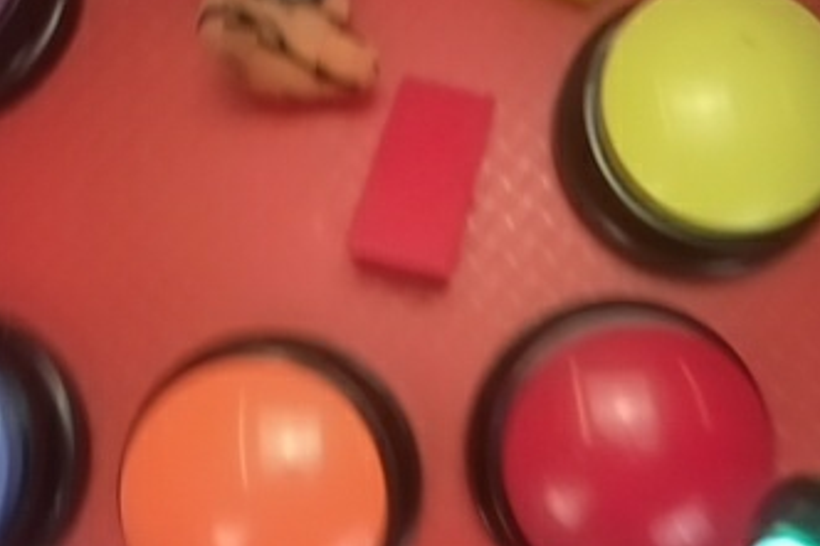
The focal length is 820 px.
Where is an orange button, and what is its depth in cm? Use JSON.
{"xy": [255, 495], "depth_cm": 21.2}
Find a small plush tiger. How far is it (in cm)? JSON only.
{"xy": [280, 6], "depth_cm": 22.5}
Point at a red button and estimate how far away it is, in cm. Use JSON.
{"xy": [626, 458], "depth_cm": 21.1}
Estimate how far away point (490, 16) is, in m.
0.255
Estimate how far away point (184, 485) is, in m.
0.213
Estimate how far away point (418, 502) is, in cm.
23.7
